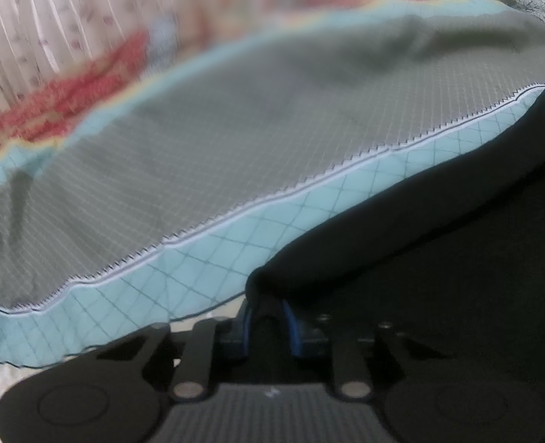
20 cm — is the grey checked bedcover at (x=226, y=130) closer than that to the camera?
no
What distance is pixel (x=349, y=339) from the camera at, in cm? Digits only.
8.3
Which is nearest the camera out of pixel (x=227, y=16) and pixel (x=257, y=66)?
pixel (x=257, y=66)
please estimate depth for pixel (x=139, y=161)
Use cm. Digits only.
36.5
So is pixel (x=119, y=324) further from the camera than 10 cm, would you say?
yes
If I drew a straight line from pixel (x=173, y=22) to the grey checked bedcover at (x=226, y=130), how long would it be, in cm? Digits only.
60.6
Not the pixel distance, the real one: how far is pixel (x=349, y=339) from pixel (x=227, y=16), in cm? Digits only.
87.3
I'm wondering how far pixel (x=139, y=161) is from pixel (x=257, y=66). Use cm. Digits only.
21.9
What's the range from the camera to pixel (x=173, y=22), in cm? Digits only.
65.7
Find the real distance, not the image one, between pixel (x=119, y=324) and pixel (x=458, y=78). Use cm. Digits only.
51.2
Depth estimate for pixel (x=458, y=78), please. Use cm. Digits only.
30.4
